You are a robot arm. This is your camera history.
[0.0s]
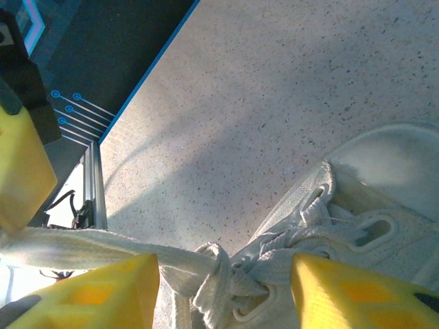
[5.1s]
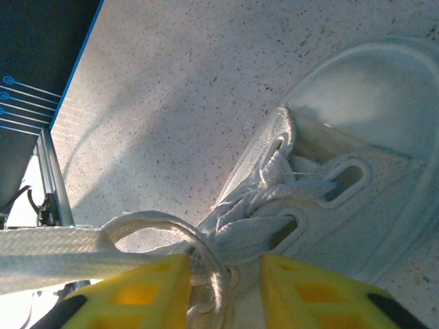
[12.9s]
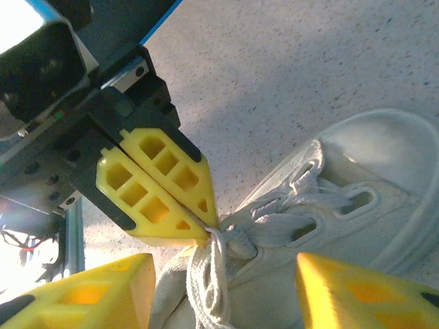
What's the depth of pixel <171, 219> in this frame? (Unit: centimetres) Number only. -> 12.4
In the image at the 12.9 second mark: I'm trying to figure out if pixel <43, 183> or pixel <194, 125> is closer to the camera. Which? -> pixel <43, 183>
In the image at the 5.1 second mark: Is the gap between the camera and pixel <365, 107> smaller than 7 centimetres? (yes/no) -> no
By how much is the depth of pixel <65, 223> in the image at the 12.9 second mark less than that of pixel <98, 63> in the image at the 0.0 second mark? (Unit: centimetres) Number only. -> 17.8
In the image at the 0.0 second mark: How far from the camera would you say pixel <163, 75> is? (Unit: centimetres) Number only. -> 52.7
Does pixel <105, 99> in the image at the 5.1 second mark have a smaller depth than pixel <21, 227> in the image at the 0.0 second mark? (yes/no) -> no
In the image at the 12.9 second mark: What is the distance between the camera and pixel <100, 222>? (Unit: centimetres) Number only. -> 37.7
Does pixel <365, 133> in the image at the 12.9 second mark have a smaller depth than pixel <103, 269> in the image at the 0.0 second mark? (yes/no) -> no
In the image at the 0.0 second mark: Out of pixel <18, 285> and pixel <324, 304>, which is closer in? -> pixel <324, 304>
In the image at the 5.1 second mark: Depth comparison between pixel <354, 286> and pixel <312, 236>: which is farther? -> pixel <312, 236>
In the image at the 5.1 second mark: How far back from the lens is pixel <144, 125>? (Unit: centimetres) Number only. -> 31.8
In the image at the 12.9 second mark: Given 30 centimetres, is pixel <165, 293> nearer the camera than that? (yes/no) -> yes
